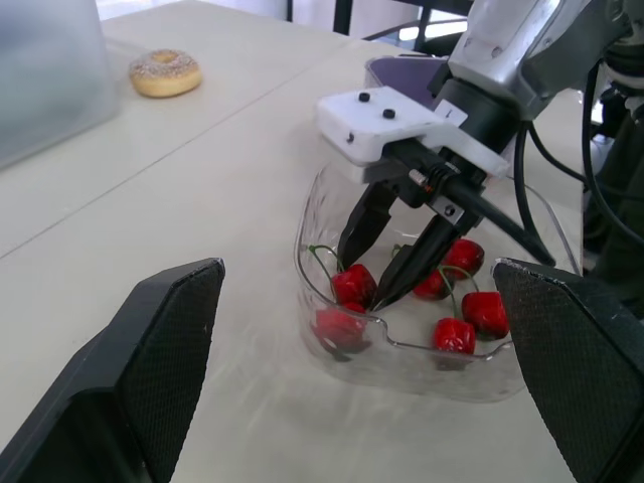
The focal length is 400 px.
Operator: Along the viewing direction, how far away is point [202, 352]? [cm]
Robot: 8.4
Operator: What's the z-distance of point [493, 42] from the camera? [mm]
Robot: 186
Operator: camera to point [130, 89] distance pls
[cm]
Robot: 49.5
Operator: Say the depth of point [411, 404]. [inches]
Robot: 8.8
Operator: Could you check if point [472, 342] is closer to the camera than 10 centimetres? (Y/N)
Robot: N
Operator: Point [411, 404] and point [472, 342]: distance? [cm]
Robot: 5.2
